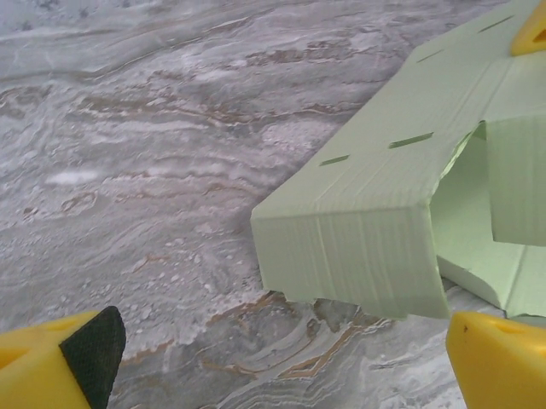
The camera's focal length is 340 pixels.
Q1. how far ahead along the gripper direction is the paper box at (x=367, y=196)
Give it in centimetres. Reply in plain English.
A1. Approximately 4.4 cm.

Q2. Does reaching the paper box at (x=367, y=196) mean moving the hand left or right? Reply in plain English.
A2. The paper box at (x=367, y=196)? right.

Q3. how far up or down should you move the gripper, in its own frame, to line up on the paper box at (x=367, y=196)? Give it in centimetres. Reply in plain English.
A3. Go 2.2 cm up.

